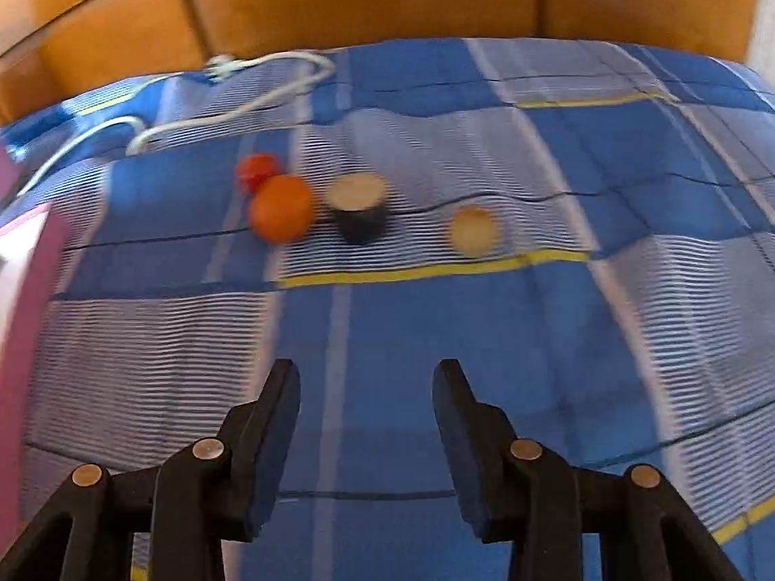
<question>If the small pale fruit at (472, 230) is dragged toward the red tomato at (258, 170), which side of the small pale fruit at (472, 230) trails, left or right?</question>
<answer>right</answer>
<question>Of the two upright gridlines in a rule-of-thirds overlay, which one, right or left, is closer to the red tomato at (258, 170)?</question>
<answer>left</answer>
